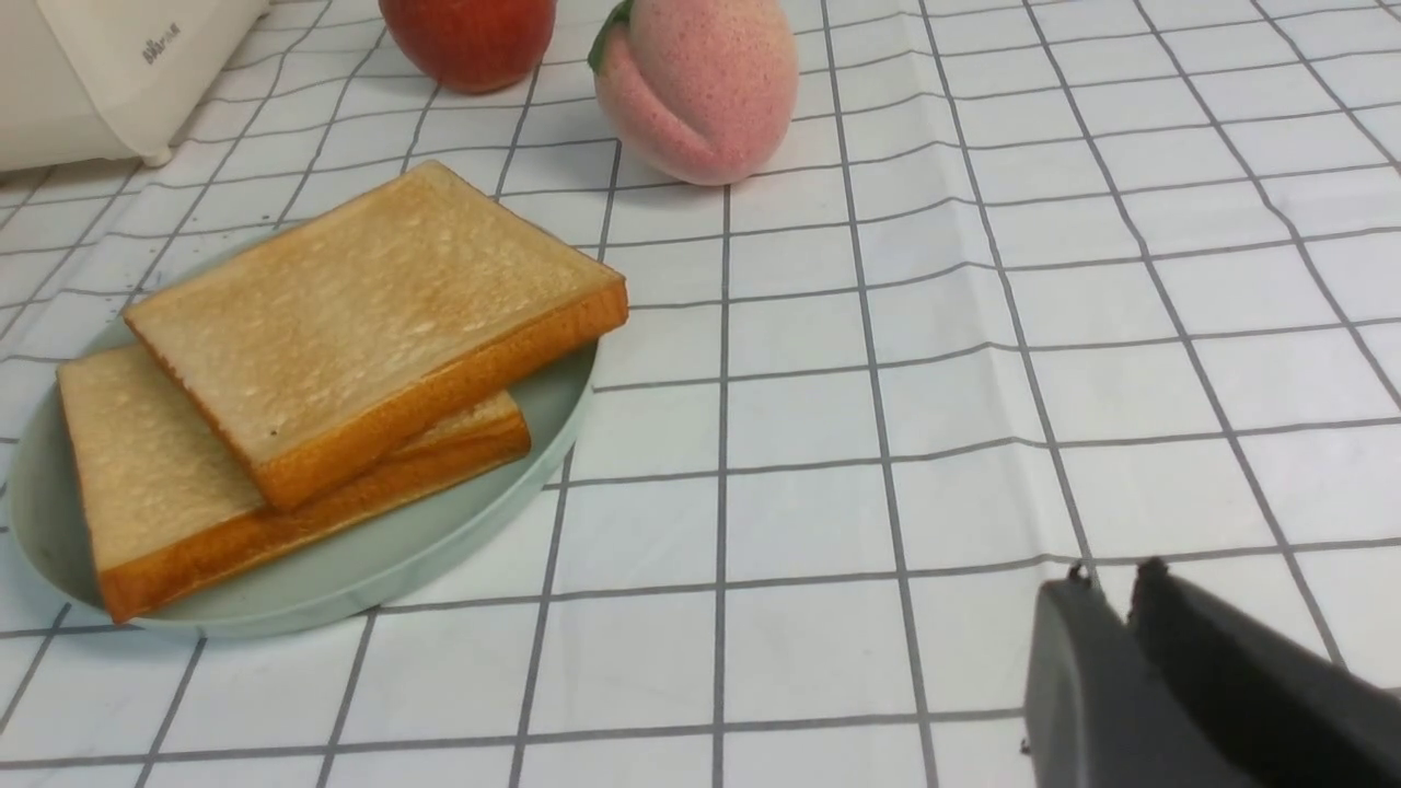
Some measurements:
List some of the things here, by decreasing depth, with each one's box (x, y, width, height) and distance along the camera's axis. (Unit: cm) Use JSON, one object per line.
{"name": "white plastic appliance", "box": [0, 0, 268, 172], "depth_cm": 41.5}
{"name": "pink peach", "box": [589, 0, 210, 185], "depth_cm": 35.3}
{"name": "toasted bread slice", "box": [125, 162, 503, 348], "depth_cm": 28.6}
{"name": "light green plate", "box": [9, 318, 588, 319], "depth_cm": 27.8}
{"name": "toasted bread slice", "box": [58, 345, 473, 278], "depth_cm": 26.0}

